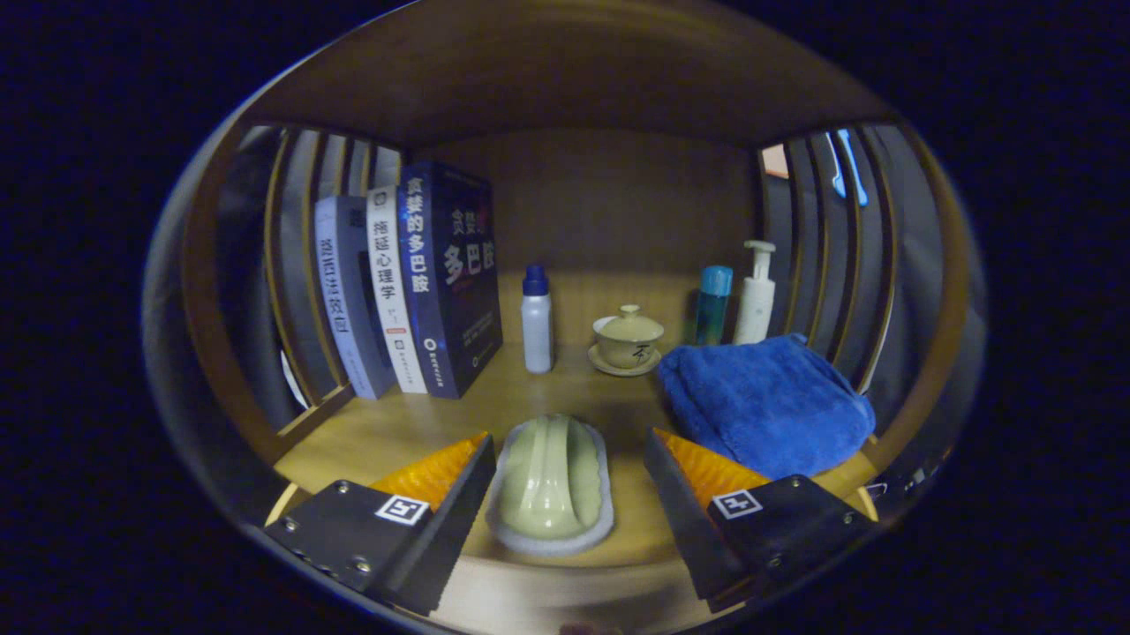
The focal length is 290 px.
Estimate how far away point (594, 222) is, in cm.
36.2
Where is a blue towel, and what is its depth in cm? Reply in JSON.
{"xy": [771, 408], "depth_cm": 16.6}
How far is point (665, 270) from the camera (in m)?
0.38
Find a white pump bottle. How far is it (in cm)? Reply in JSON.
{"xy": [755, 311], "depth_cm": 30.8}
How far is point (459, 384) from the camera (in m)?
0.28
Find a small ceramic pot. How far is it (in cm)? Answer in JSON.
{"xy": [629, 333], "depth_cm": 30.1}
